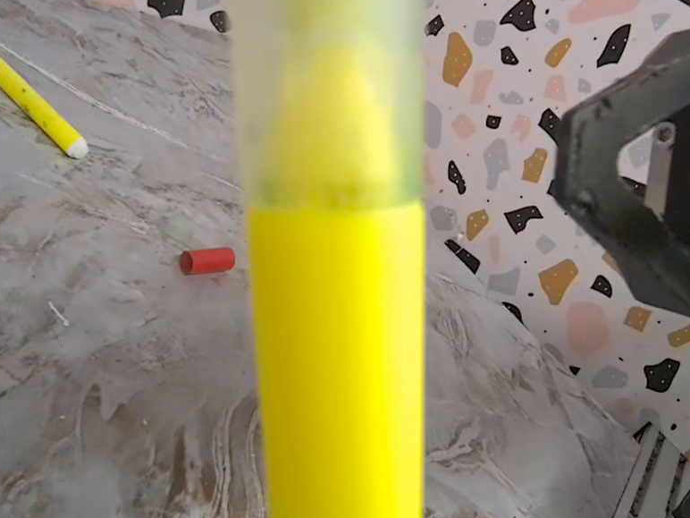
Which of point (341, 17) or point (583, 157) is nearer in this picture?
point (341, 17)

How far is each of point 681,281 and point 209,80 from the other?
634 mm

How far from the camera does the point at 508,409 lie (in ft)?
1.750

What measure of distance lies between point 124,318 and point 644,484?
0.504 metres

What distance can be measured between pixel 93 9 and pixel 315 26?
2.317 ft

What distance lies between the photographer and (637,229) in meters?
0.119

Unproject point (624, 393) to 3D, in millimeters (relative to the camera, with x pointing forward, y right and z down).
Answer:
(699, 330, 148)

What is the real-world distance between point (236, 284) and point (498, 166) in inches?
17.10

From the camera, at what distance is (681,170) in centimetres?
14.1

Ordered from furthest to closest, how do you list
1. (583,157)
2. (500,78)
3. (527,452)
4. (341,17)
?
(500,78) → (527,452) → (583,157) → (341,17)

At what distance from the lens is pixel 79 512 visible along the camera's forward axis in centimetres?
26.7

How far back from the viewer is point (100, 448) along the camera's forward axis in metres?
0.294

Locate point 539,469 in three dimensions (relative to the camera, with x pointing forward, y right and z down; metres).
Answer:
(0.490, 0.161, 0.162)

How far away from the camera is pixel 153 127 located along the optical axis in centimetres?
54.5

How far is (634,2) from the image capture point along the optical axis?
65.7cm

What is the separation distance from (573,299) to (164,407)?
54.3cm

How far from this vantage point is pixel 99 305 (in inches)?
14.18

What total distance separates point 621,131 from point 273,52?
8.7 cm

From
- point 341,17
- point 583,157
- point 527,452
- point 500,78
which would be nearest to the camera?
point 341,17

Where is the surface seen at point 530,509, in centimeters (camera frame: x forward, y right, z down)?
(44.5, 13.9, 17.5)

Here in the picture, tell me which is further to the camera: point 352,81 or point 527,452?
point 527,452

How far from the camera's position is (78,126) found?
481 millimetres
